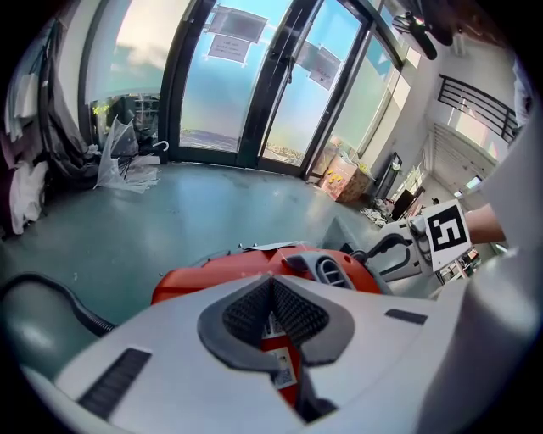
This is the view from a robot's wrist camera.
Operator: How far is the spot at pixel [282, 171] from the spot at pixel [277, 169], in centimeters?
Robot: 8.2
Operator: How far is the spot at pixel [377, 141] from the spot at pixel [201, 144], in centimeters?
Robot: 249.8
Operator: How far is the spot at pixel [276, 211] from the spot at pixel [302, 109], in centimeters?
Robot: 111.5
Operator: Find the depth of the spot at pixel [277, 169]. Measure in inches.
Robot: 57.6
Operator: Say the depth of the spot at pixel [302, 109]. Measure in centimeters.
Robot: 108.2
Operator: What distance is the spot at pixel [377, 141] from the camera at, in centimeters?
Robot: 156.8
